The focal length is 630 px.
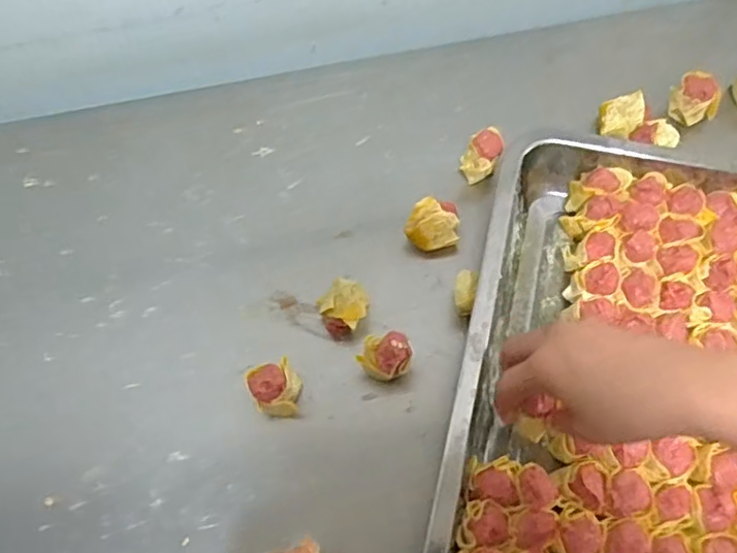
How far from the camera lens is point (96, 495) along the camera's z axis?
458mm

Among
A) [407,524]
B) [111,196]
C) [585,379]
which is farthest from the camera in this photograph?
[111,196]

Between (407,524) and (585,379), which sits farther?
(407,524)

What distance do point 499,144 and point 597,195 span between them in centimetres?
9.0

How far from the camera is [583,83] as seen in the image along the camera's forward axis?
0.583 meters

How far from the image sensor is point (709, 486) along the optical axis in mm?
408

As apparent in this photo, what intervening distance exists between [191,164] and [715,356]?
0.448 metres

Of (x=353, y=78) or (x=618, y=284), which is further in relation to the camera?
(x=353, y=78)

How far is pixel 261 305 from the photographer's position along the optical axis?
1.671ft

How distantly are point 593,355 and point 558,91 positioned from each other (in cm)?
32.0

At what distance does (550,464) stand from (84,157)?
47.9cm

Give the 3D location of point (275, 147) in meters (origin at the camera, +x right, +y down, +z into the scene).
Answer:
(-0.084, -0.117, 0.573)

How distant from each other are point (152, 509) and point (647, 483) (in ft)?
1.107

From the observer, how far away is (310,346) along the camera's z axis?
1.609 ft

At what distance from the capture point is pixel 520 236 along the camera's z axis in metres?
0.515

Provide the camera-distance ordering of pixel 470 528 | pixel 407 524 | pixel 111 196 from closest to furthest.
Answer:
pixel 470 528, pixel 407 524, pixel 111 196

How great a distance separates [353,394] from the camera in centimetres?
47.9

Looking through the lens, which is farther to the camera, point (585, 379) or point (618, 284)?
point (618, 284)

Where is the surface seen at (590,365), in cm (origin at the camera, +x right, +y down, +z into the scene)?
(11.8, 4.8, 33.8)

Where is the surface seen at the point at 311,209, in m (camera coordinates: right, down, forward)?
(-0.049, -0.057, 0.545)

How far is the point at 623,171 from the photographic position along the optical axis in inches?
19.79

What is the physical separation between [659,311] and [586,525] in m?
0.161

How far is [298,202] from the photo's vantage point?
21.64 inches
